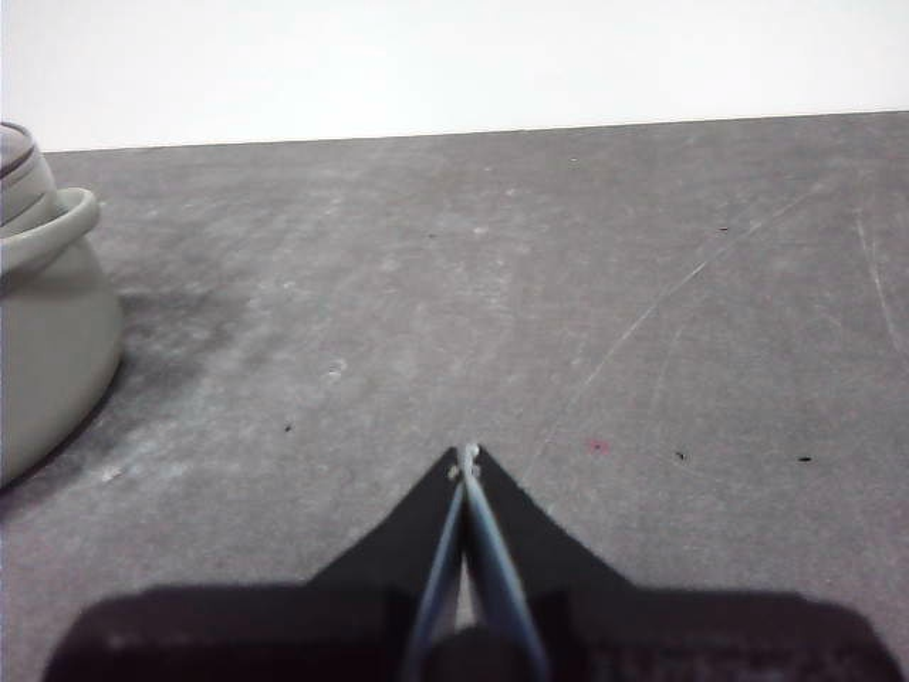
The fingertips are 12 cm off the table.
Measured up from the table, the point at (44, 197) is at 12 cm.
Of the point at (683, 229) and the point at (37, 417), the point at (37, 417) is higher.
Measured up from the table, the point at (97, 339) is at 5 cm.
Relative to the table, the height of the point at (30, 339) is 7 cm.
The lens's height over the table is 21 cm.
